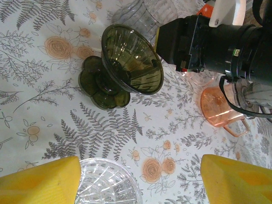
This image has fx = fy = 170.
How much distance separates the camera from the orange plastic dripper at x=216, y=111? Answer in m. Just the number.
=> 0.395
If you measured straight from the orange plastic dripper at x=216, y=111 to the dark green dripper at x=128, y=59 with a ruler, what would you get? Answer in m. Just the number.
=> 0.264
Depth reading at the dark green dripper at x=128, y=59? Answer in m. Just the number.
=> 0.253
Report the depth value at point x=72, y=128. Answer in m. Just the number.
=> 0.235
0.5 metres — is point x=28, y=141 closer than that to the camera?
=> Yes
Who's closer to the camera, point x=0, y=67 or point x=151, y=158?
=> point x=0, y=67
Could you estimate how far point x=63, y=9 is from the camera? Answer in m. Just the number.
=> 0.277
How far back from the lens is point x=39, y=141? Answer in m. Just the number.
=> 0.210
